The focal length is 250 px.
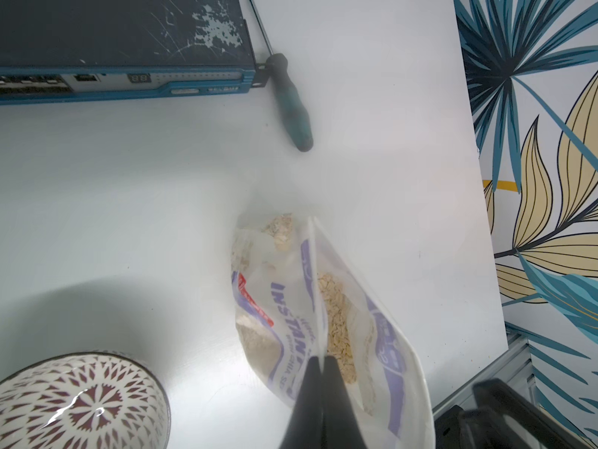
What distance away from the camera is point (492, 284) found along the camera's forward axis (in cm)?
43.2

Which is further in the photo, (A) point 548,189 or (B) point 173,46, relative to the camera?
(A) point 548,189

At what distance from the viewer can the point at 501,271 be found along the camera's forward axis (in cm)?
48.1

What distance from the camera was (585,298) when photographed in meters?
0.366

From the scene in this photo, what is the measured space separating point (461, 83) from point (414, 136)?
0.160 meters

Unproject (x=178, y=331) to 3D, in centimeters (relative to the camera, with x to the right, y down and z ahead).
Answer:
(-11.4, 9.6, 25.2)

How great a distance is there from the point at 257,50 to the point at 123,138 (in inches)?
6.52

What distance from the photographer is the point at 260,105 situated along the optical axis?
291 mm

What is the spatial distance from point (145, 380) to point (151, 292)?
69 mm

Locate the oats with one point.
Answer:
[335, 326]

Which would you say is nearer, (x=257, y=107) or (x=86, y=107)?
(x=86, y=107)

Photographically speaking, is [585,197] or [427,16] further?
[427,16]

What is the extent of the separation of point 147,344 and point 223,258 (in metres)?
0.096

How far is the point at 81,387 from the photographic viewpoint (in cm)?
21.6

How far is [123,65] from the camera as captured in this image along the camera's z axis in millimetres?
209

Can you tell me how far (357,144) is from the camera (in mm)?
337

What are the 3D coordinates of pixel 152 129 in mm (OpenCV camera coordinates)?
(-138, -85, 253)

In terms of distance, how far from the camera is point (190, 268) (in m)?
0.259
